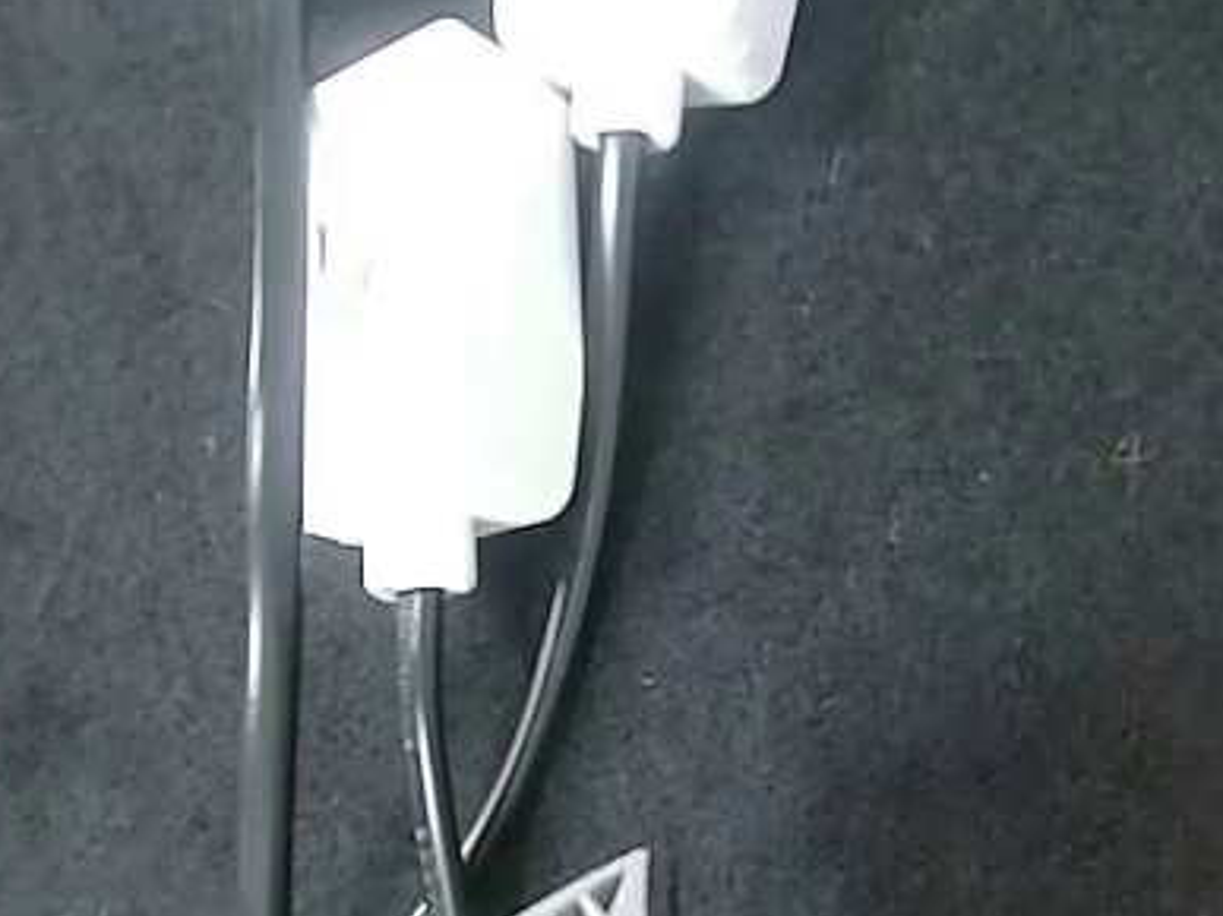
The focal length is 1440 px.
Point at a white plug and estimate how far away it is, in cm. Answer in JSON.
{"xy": [646, 23], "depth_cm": 14.5}
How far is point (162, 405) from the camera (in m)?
0.176
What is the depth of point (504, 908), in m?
0.152
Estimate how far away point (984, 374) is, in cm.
14.5
